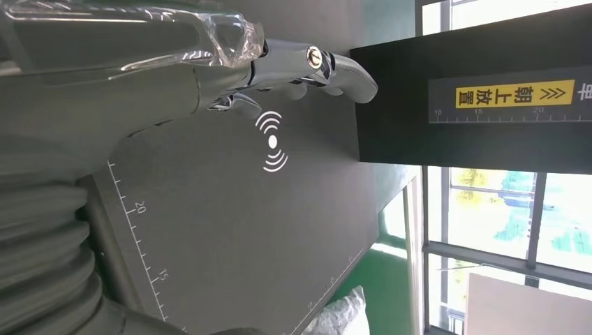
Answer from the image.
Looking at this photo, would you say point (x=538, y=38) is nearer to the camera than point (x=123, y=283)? Nope
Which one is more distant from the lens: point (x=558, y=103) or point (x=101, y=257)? Point (x=558, y=103)
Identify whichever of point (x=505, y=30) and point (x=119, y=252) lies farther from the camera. Point (x=505, y=30)
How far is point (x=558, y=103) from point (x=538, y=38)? 62 mm
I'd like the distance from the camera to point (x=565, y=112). 269 mm
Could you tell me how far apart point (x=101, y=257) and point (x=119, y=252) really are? 10 mm
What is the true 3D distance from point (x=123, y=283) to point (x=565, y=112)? 379 mm
